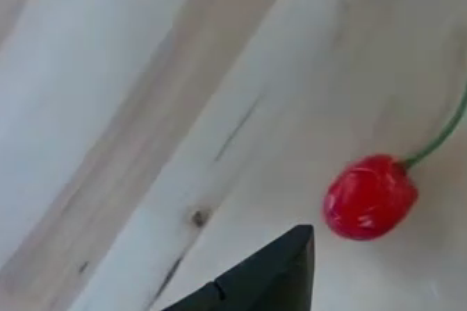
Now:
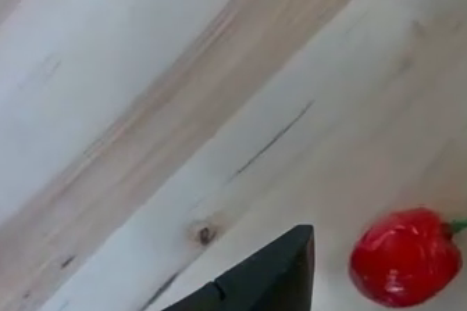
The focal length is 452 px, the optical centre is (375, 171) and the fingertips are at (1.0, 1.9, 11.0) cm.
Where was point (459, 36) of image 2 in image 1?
[379, 5]
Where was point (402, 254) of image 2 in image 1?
[363, 191]
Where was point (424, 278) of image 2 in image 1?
[386, 208]
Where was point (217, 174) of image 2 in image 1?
[199, 162]
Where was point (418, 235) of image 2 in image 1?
[373, 172]
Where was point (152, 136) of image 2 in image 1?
[138, 140]
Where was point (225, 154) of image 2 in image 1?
[203, 144]
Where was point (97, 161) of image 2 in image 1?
[95, 170]
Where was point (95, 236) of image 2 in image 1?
[104, 240]
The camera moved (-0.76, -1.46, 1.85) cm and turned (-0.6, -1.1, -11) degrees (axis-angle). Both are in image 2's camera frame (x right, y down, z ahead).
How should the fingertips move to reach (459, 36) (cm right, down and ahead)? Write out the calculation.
In image 1: (379, 5)
Lens distortion: small
With the camera's turn undone = (379, 5) rotated by (0.6, 1.1, 11) degrees = (420, 4)
Shift in x = 420 − 459 = -39 px
Pixels from centre = 420 − 375 = 45 px
Depth = (focal length × move right − pixels from centre × move ahead) ÷ shift = (452 × (-0.76) − 45 × 1.85) ÷ (-39) = (-343.52 − 83.25) ÷ (-39) = -426.77 ÷ (-39) = 10.9 cm
Right of the camera = (x − centre x) × depth ÷ focal length = (459 − 375) × 10.9 ÷ 452 = 2.0 cm
Down from the camera = (y − centre y) × depth ÷ focal length = (36 − 171) × 10.9 ÷ 452 = -3.3 cm
Offset = (right, down, depth) − fingertips = (2.0, -3.3, 10.9) − (1.0, 1.9, 11.0) = (1.0, -5.2, -0.1) cm
Is that point where the fingertips would close? no
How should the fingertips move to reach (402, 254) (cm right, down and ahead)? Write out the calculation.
In image 1: (363, 191)
Lens distortion: small
With the camera's turn undone = (363, 191) rotated by (0.6, 1.1, 11) degrees = (368, 184)
Shift in y = 184 − 254 = -70 px
Pixels from centre = 184 − 171 = 13 px
Depth = (focal length × move down − pixels from centre × move ahead) ÷ shift = (452 × (-1.46) − 13 × 1.85) ÷ (-70) = (-659.92 − 24.05) ÷ (-70) = -683.97 ÷ (-70) = 9.8 cm
Right of the camera = (x − centre x) × depth ÷ focal length = (402 − 375) × 9.8 ÷ 452 = 0.6 cm
Down from the camera = (y − centre y) × depth ÷ focal length = (254 − 171) × 9.8 ÷ 452 = 1.8 cm
Offset = (right, down, depth) − fingertips = (0.6, 1.8, 9.8) − (1.0, 1.9, 11.0) = (-0.4, -0.1, -1.2) cm
Is that point where the fingertips would close? yes
